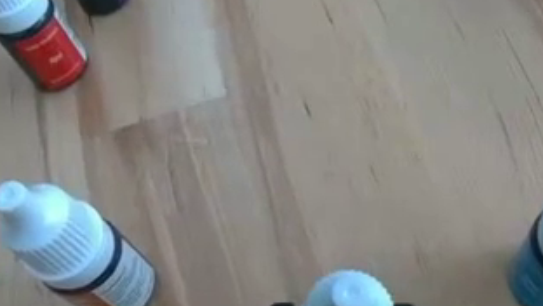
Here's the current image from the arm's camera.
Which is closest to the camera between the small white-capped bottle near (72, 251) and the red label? the small white-capped bottle
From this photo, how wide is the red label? 0.6in
